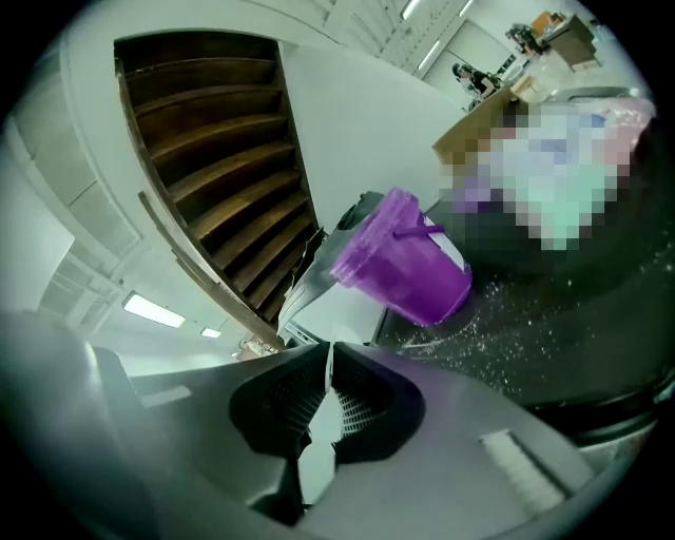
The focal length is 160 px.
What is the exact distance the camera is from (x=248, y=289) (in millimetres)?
1341

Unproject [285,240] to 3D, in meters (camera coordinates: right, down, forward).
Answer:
(-0.509, -0.253, 1.599)

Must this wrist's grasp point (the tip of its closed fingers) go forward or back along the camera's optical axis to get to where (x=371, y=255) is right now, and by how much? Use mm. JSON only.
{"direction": "forward", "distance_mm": 59}

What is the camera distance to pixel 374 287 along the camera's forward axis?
197 millimetres

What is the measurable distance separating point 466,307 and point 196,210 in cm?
134.5

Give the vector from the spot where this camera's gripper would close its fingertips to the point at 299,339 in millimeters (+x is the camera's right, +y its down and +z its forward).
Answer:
(-155, 282, 572)

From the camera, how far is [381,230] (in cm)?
15.4

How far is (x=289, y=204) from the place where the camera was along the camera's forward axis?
153.3 cm

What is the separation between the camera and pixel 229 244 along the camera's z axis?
1.11 metres

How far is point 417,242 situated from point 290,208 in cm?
155.7

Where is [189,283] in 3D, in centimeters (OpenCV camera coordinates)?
(-222.3, 27.2, 193.9)

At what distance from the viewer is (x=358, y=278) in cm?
19.1

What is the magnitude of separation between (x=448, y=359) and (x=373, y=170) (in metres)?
1.52

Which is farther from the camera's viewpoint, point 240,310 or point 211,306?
point 211,306

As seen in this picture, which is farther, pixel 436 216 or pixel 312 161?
pixel 312 161

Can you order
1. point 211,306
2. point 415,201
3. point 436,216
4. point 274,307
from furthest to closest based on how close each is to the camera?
point 211,306
point 274,307
point 436,216
point 415,201

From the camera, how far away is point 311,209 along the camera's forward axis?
5.902 ft

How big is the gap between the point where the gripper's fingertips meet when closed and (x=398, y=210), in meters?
0.14

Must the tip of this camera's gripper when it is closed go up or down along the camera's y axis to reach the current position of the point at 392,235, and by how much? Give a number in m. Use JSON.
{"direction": "up", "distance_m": 0.083}

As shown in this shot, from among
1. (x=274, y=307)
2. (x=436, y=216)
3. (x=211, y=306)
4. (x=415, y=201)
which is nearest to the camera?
(x=415, y=201)

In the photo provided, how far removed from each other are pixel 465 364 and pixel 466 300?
0.285ft

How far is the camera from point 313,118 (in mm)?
1114

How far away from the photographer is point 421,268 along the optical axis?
0.17 meters

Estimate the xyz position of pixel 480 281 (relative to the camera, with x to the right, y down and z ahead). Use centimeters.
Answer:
(19.6, 2.1, 17.1)

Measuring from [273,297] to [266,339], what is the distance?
18.23 inches

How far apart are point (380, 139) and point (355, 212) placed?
71.6cm

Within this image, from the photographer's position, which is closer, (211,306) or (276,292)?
(276,292)
